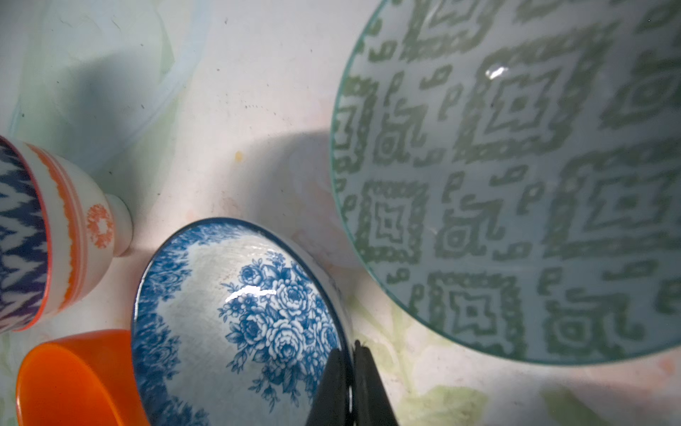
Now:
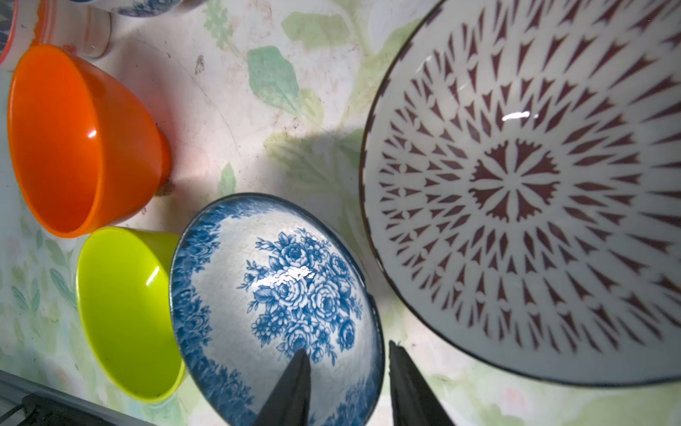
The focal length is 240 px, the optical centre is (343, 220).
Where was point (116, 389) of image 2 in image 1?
out of view
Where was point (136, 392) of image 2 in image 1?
out of view
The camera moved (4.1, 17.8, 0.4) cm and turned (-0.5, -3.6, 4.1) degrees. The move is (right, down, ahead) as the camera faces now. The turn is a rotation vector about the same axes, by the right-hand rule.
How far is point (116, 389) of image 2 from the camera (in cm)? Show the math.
Match in image 1: out of view, so can't triangulate
Estimated depth ≈ 27.5 cm
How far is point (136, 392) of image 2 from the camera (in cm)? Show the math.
Match in image 1: out of view, so can't triangulate
Estimated depth ≈ 17.0 cm
